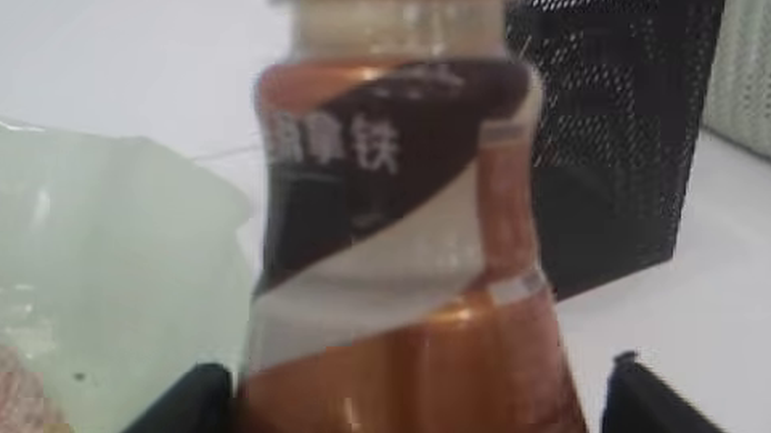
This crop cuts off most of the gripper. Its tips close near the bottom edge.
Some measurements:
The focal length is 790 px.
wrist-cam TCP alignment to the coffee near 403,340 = 2 millimeters to the left and 29 millimeters up.
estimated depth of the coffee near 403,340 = 87 millimeters.
